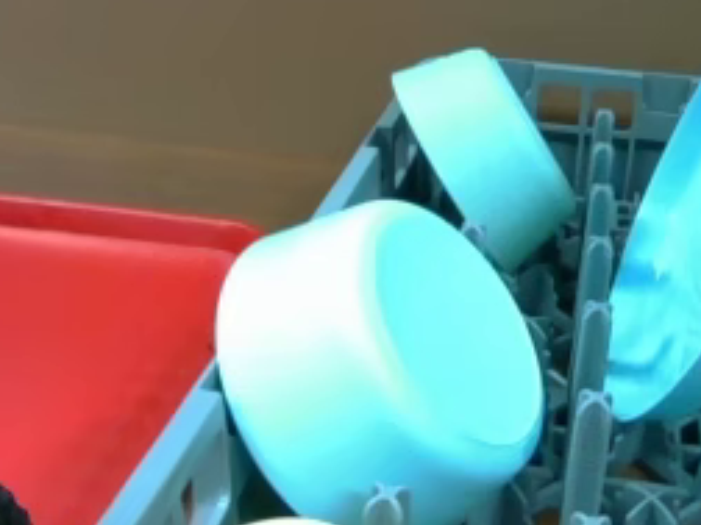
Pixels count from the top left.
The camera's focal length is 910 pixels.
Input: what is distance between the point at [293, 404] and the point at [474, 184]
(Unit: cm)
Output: Around 17 cm
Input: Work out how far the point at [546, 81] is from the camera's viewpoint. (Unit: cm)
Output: Around 54 cm
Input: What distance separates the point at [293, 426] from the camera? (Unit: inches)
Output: Around 10 in
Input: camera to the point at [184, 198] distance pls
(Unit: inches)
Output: Around 24 in
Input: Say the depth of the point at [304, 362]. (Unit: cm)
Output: Around 26 cm
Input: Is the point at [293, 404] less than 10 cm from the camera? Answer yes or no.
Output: No
